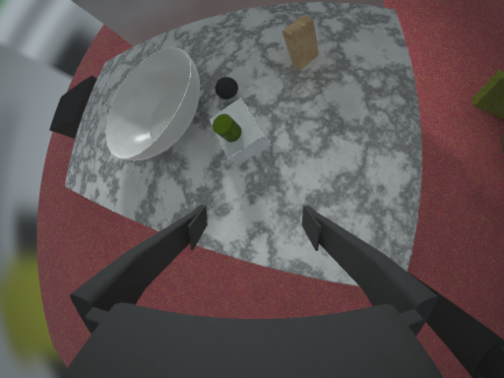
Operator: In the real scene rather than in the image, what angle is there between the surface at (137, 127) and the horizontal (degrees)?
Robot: 45 deg.
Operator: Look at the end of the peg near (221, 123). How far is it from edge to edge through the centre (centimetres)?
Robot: 2.8 centimeters.
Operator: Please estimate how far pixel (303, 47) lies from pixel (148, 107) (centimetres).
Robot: 34.2 centimeters.
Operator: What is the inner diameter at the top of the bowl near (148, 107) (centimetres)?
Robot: 22.1 centimeters.
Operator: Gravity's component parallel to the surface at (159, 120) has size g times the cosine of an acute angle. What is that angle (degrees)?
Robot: 90 deg.
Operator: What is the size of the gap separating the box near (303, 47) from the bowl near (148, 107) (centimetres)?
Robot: 14.5 centimeters.
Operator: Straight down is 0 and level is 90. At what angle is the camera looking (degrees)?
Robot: 21 deg.
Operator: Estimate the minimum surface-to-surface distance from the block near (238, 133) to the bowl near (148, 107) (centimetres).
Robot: 3.0 centimeters.
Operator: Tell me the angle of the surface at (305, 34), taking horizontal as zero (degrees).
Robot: 90 deg.
